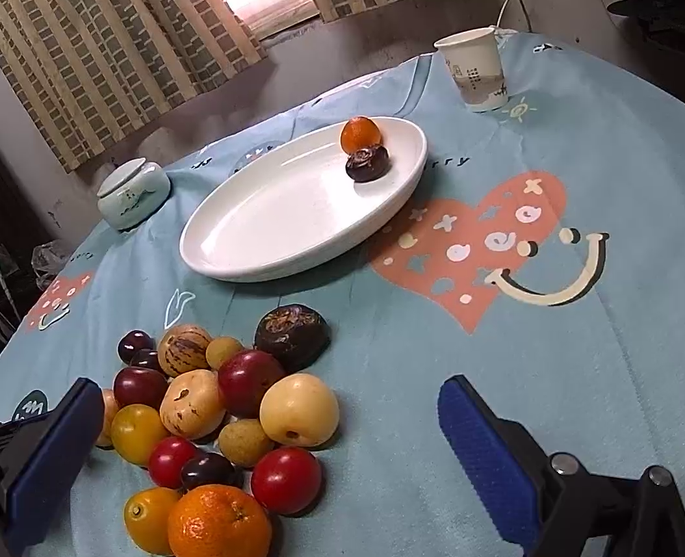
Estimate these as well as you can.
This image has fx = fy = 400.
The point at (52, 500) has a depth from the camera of 63 millimeters.
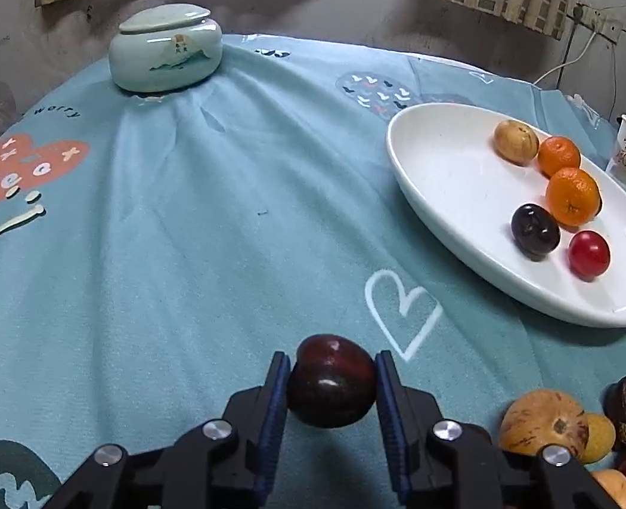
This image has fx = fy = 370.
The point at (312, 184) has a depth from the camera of 244 millimeters.
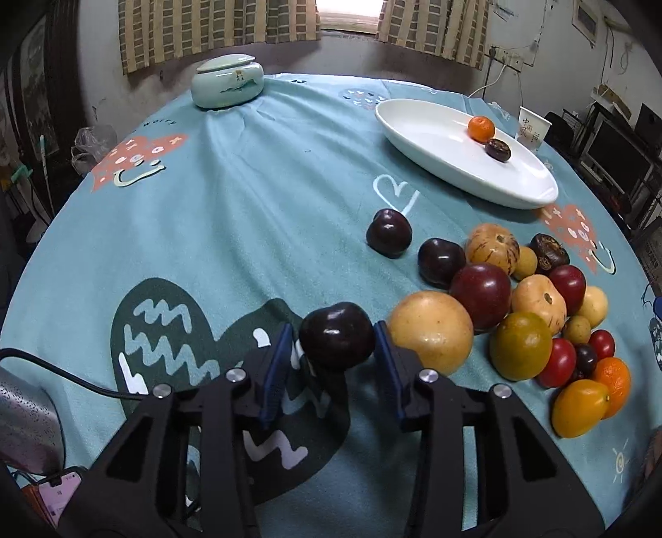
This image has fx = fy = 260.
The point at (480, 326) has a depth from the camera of 120 millimeters.
